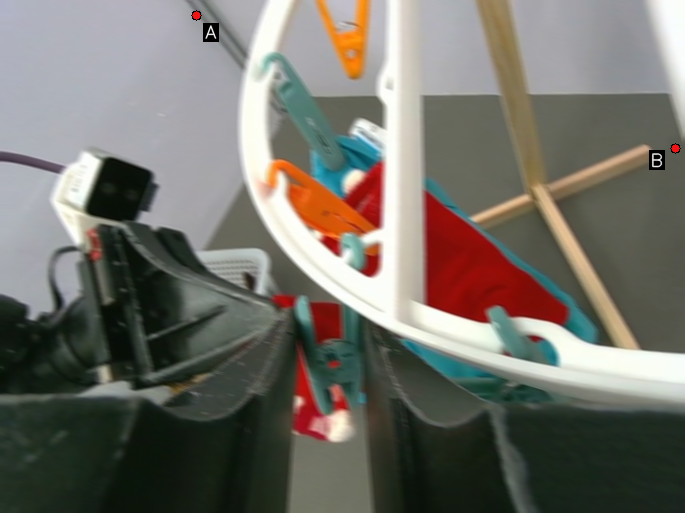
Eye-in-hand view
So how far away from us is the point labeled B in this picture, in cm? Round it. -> 51 centimetres.
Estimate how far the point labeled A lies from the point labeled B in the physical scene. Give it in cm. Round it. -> 83 centimetres.
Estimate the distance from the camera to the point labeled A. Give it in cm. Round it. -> 81 centimetres.
